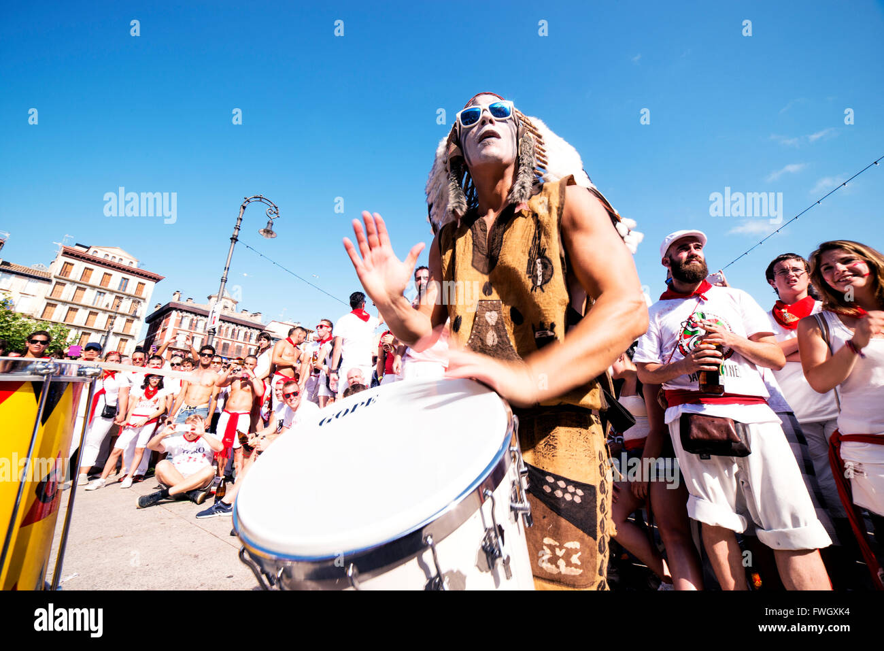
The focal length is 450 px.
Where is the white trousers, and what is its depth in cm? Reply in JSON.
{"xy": [752, 491], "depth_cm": 176.0}
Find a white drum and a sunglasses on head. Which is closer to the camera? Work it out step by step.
White drum: at (392, 496), depth ~ 75.7 cm
Sunglasses on head: at (477, 111), depth ~ 116.7 cm
Depths: 75.7 < 116.7
Closer to the camera: white drum
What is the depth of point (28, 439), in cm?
138.2
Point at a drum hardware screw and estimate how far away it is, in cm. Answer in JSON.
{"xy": [494, 541], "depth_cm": 74.9}
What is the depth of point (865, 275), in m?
1.868
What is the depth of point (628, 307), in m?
0.842
